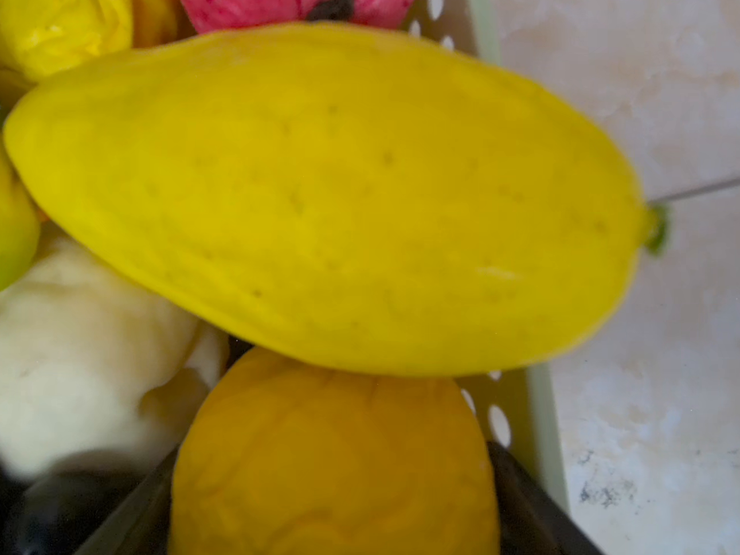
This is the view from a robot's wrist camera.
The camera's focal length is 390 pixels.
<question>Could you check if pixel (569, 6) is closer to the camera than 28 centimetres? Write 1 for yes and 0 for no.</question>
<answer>1</answer>
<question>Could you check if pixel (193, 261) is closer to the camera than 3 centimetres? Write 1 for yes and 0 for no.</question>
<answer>0</answer>
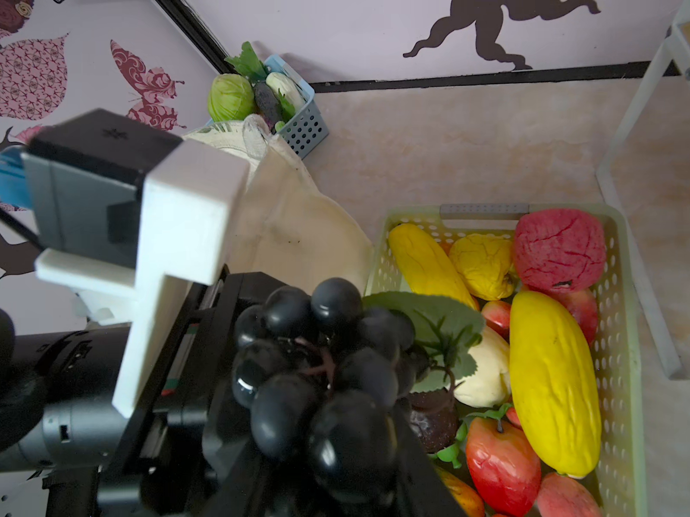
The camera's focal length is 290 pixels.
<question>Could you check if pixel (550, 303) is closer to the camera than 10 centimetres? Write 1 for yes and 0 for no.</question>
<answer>0</answer>
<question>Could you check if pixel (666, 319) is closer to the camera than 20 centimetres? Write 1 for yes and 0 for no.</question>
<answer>0</answer>
